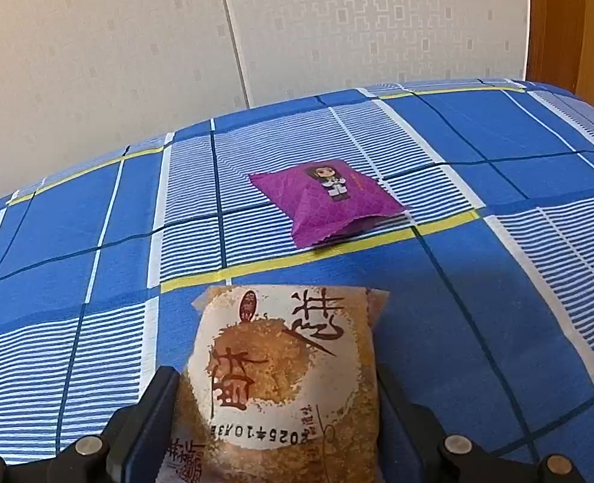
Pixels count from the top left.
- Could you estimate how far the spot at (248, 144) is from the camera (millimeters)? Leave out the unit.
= 259
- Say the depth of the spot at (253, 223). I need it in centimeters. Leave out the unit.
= 19.4
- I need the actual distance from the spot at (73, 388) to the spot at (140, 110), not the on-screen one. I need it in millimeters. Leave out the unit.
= 278
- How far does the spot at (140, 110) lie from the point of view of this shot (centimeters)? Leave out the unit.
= 32.2
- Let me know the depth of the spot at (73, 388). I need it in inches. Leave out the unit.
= 5.1
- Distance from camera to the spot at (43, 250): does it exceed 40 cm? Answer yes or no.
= no
